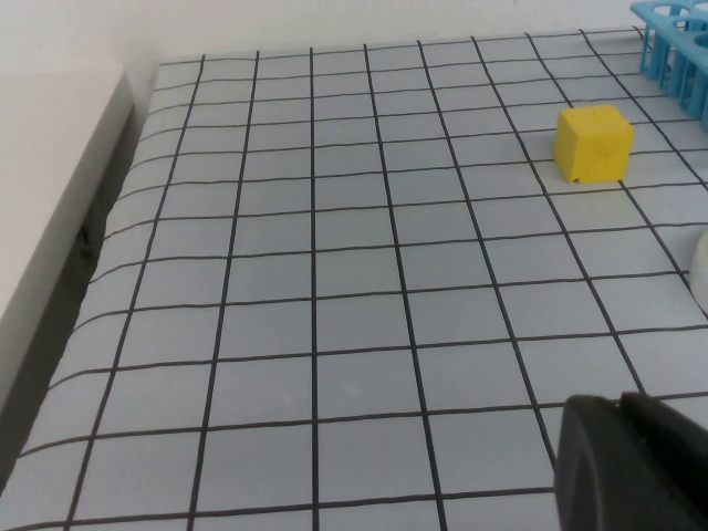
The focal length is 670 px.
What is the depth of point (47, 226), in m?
0.471
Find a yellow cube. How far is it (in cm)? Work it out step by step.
Pixel: (592, 142)
Opposite edges: (554, 144), (632, 144)
Apparent size = 632 - 554 = 78 px
Actual size ≈ 5.1 cm
Depth = focal length × actual size / apparent size = 670 × 5.1 / 78 = 43.8 cm
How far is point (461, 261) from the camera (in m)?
0.399
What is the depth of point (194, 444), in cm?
30.4
